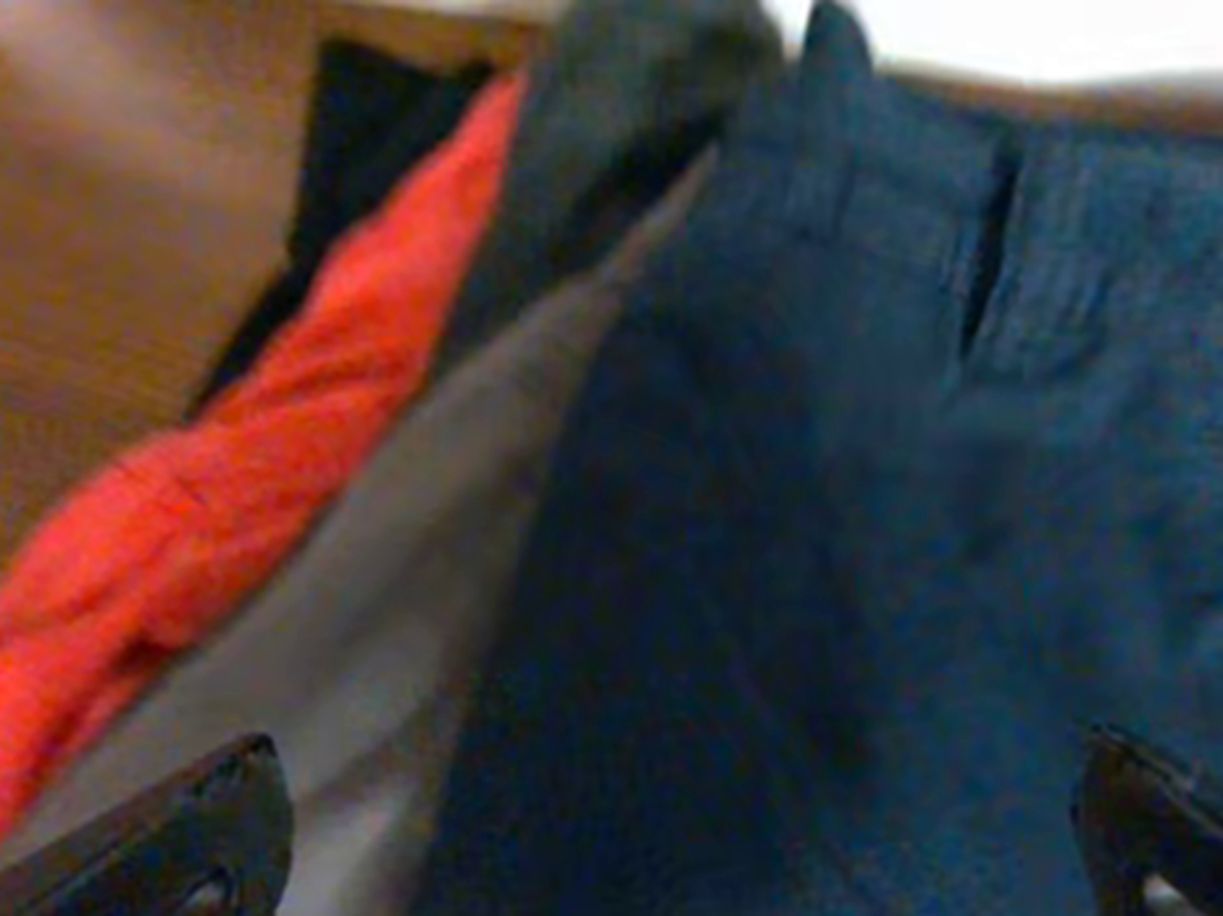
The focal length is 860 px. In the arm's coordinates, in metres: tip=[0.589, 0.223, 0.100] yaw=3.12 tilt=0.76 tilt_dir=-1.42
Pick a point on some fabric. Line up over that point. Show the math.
Fabric: at (145, 556)
Spot straight below the gripper: (734, 762)
Offset right in the picture: about -0.115 m
Offset up in the picture: about 0.037 m
Picture right, in the arm's axes = (cos(yaw), sin(yaw)) = (cos(3.12), sin(3.12)) = (-1.000, 0.022)
Picture up, in the arm's axes = (-sin(yaw), cos(yaw)) = (-0.022, -1.000)
Move = offset right * picture right + offset up * picture up = -0.115 * (-1.000, 0.022) + 0.037 * (-0.022, -1.000) = (0.114, -0.040) m
Goal = tip + move = (0.589, 0.223) + (0.114, -0.040) = (0.703, 0.183) m
Distance to move = sqrt(0.114^2 + (-0.040)^2) = 0.121 m
Lined up already (within 0.02 m)? 0.121 >= 0.02, so no
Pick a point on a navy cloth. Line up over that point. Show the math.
Navy cloth: at (940, 464)
Spot straight below the gripper: (734, 762)
Offset right in the picture: about 0.041 m
Offset up in the picture: about 0.059 m
Picture right, in the arm's axes = (cos(yaw), sin(yaw)) = (cos(3.12), sin(3.12)) = (-1.000, 0.022)
Picture up, in the arm's axes = (-sin(yaw), cos(yaw)) = (-0.022, -1.000)
Move = offset right * picture right + offset up * picture up = 0.041 * (-1.000, 0.022) + 0.059 * (-0.022, -1.000) = (-0.042, -0.058) m
Goal = tip + move = (0.589, 0.223) + (-0.042, -0.058) = (0.547, 0.165) m
Distance to move = sqrt((-0.042)^2 + (-0.058)^2) = 0.072 m
Lined up already (within 0.02 m)? 0.072 >= 0.02, so no
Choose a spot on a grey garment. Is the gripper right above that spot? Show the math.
Grey garment: at (648, 67)
Spot straight below the gripper: (734, 762)
Offset right in the picture: about -0.018 m
Offset up in the picture: about 0.145 m
Picture right, in the arm's axes = (cos(yaw), sin(yaw)) = (cos(3.12), sin(3.12)) = (-1.000, 0.022)
Picture up, in the arm's axes = (-sin(yaw), cos(yaw)) = (-0.022, -1.000)
Move = offset right * picture right + offset up * picture up = -0.018 * (-1.000, 0.022) + 0.145 * (-0.022, -1.000) = (0.015, -0.145) m
Goal = tip + move = (0.589, 0.223) + (0.015, -0.145) = (0.604, 0.078) m
Distance to move = sqrt(0.015^2 + (-0.145)^2) = 0.146 m
Lined up (within 0.02 m)? 0.146 >= 0.02, so no
